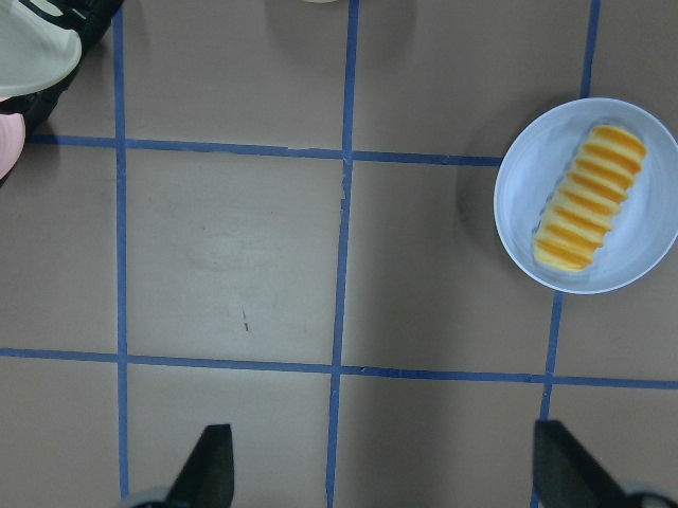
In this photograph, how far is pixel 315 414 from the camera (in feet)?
1.856

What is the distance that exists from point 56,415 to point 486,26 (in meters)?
0.638

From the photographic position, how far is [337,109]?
0.513 m

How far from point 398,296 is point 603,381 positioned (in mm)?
255

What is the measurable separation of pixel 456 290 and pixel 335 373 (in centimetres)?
16.5

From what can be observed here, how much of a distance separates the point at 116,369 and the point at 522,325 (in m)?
0.462

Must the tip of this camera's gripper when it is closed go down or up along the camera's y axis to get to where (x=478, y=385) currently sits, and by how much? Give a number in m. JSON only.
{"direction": "down", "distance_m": 0.091}

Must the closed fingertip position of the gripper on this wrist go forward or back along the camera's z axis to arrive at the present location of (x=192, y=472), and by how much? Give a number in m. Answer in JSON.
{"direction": "back", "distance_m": 0.043}

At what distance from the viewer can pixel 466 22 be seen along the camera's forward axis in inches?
19.65

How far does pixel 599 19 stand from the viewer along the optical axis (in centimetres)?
49.9

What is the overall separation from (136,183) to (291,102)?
0.616ft

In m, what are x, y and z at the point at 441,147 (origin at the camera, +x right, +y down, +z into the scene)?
(0.105, -0.115, 0.519)

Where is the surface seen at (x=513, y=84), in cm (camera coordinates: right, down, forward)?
(17.8, -17.9, 51.0)

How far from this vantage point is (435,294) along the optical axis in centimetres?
54.4

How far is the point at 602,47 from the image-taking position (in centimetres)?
50.4

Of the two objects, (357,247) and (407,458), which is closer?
(357,247)

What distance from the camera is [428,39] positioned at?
0.502 metres

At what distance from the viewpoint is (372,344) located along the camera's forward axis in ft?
1.814

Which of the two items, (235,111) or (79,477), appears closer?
(235,111)

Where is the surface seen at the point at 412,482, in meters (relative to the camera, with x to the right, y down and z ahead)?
(0.083, 0.267, 0.579)

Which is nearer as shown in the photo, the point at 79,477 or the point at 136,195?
the point at 136,195

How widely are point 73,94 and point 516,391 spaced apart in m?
0.580

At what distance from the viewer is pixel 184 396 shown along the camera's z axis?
1.848ft

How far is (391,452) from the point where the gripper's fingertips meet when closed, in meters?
0.449

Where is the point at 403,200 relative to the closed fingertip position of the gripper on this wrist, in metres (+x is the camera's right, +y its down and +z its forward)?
(0.053, -0.117, 0.367)
